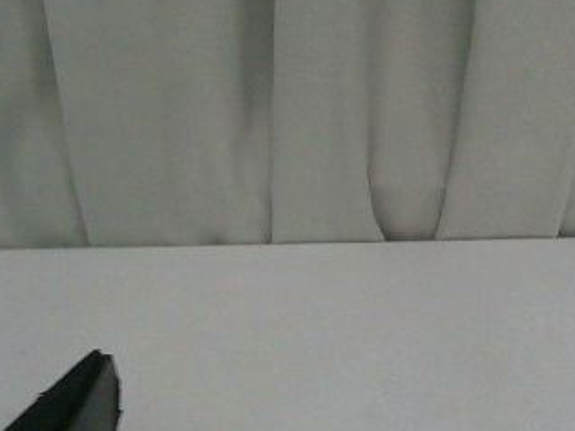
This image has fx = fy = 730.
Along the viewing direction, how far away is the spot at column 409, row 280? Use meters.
Approximately 0.529m
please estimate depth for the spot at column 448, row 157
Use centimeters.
Approximately 51.4cm
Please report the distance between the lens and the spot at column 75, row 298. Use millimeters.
Approximately 519mm
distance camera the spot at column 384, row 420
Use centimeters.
Approximately 42.5cm
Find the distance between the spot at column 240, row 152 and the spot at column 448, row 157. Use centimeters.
Approximately 14.7cm
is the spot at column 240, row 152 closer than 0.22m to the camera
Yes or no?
No
